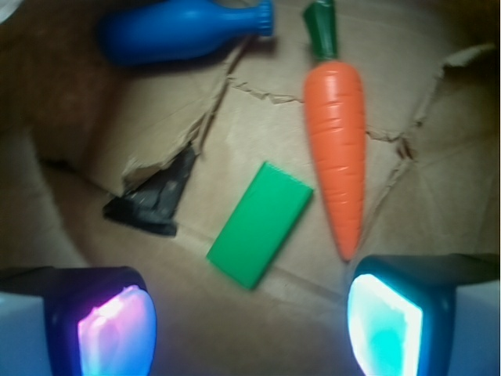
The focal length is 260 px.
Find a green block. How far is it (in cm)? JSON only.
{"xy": [260, 224], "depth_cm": 12.9}
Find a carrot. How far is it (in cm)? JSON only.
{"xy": [338, 141], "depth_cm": 11.4}
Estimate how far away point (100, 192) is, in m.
0.17
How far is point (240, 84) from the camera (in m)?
0.15
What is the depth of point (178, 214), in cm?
15.7
